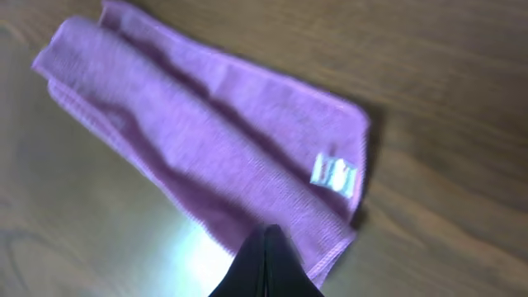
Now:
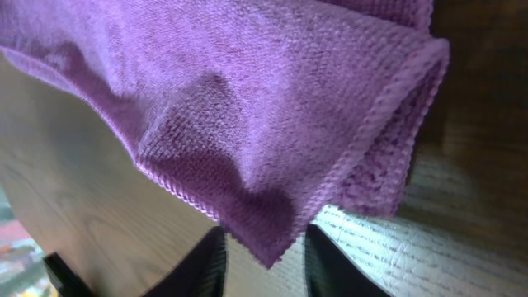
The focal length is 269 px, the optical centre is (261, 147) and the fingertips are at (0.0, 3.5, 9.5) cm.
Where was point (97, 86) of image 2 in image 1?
[148, 154]
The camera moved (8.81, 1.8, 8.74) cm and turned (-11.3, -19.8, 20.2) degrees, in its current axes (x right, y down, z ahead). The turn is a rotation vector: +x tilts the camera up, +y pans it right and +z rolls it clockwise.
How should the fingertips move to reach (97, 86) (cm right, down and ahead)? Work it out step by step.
Same point in image 1: (148, 154)
Lens distortion: small
With the camera's turn undone = (148, 154) rotated by (11.3, 19.8, -20.2) degrees = (245, 123)
Disparity in x = 245 − 97 = 148 px
Pixels from centre = 245 − 261 = -16 px
Depth = (focal length × move right − pixels from centre × move ahead) / disparity = (269 × 8.81 − (-16) × 8.74) / 148 = (2369.89 − (-139.84)) / 148 = 2509.73 / 148 = 17.0 cm
Right of the camera = (x − centre x) × depth / focal length = (97 − 261) × 17.0 / 269 = -10.4 cm
Down from the camera = (y − centre y) × depth / focal length = (86 − 147) × 17.0 / 269 = -3.9 cm
From the fingertips = (right, down, depth) − fingertips = (-10.4, -3.9, 17.0) − (0.0, 3.5, 9.5) = (-10.4, -7.4, 7.5) cm
Would the fingertips close on that exact spot? no
